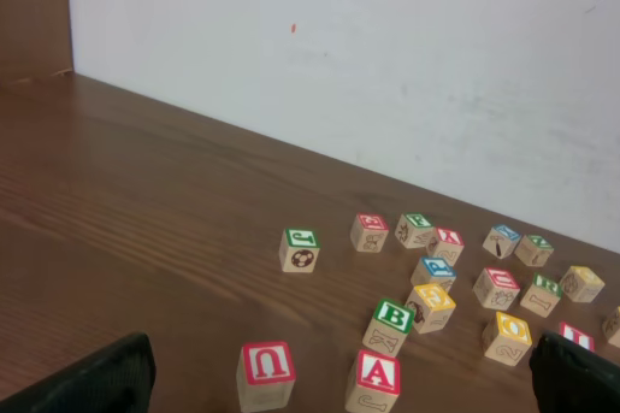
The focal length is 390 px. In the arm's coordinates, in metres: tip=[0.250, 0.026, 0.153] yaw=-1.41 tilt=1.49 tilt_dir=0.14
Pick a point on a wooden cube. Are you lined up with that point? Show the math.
Wooden cube: pixel (266, 377)
Going straight down, the gripper lands: below the image
Offset right in the image ≈ -0.007 m
Offset up in the image ≈ 0.090 m
Image right, in the arm's axes = (cos(yaw), sin(yaw)) = (cos(-1.41), sin(-1.41)) = (0.160, -0.987)
Image up, in the arm's axes = (-sin(yaw), cos(yaw)) = (0.987, 0.160)
Move = offset right · image right + offset up · image up = -0.007 · (0.160, -0.987) + 0.090 · (0.987, 0.160) = (0.088, 0.021) m
New position = tip + move = (0.250, 0.026) + (0.088, 0.021) = (0.338, 0.047) m
Distance to move = √(0.088² + 0.021²) = 0.090 m
Lined up (within 0.02 m)? 0.090 ≥ 0.02, so no
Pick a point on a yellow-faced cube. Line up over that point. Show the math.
Yellow-faced cube: pixel (507, 338)
Going straight down, the gripper lands: below the image
Offset right in the image ≈ 0.189 m
Offset up in the image ≈ 0.168 m
Image right, in the arm's axes = (cos(yaw), sin(yaw)) = (cos(-1.41), sin(-1.41)) = (0.160, -0.987)
Image up, in the arm's axes = (-sin(yaw), cos(yaw)) = (0.987, 0.160)
Move = offset right · image right + offset up · image up = 0.189 · (0.160, -0.987) + 0.168 · (0.987, 0.160) = (0.196, -0.160) m
New position = tip + move = (0.250, 0.026) + (0.196, -0.160) = (0.446, -0.134) m
Distance to move = √(0.196² + (-0.160)²) = 0.253 m
Lined up before moving (within 0.02 m)? 0.253 ≥ 0.02, so no
